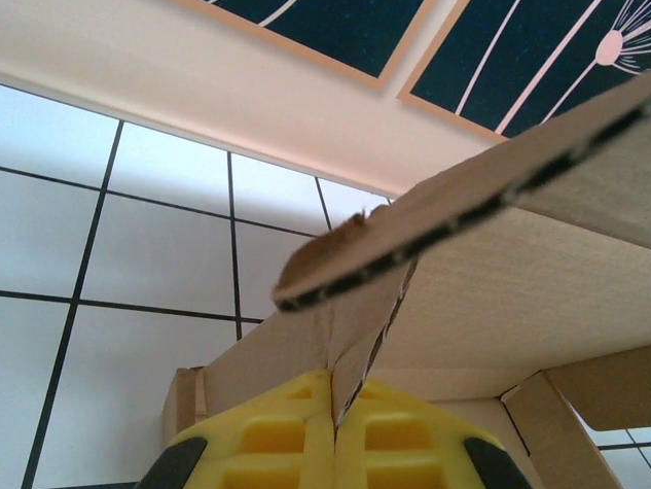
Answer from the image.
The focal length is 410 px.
camera-to-point at (508,120) distance: 50.2 cm
camera depth of the point at (432,86): 44.7 cm
depth of the point at (555,377): 30.0 cm
distance the point at (555,377) to the point at (397,159): 30.3 cm
